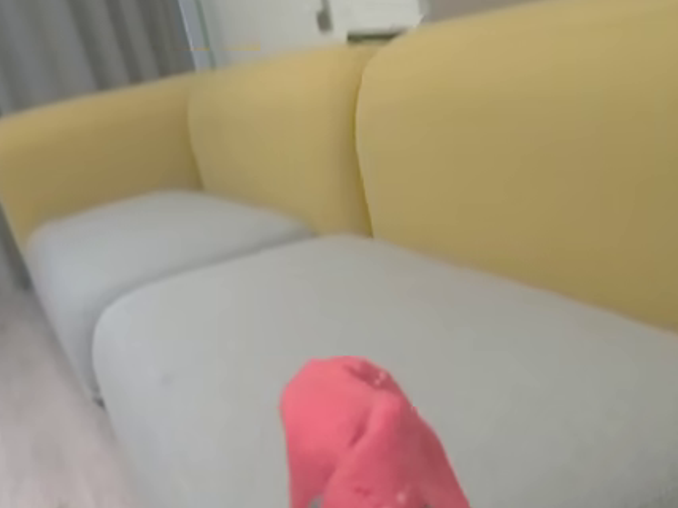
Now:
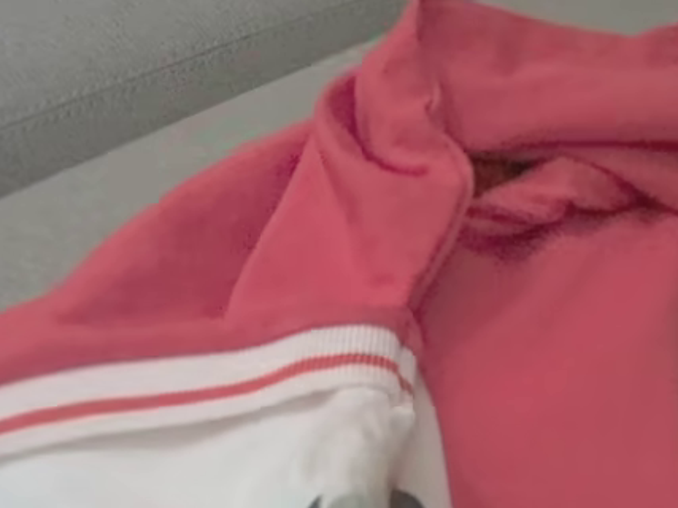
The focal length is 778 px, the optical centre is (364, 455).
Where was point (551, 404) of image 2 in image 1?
out of view
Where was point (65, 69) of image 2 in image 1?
out of view
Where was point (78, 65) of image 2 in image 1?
out of view
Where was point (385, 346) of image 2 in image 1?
out of view
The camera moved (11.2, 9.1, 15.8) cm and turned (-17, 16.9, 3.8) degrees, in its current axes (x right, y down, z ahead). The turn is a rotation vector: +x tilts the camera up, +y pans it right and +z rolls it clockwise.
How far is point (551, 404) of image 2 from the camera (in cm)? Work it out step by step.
In image 1: out of view, so can't triangulate
Depth by eye: about 14.6 cm
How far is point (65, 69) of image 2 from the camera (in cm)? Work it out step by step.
In image 1: out of view, so can't triangulate
Depth by eye: about 41.8 cm
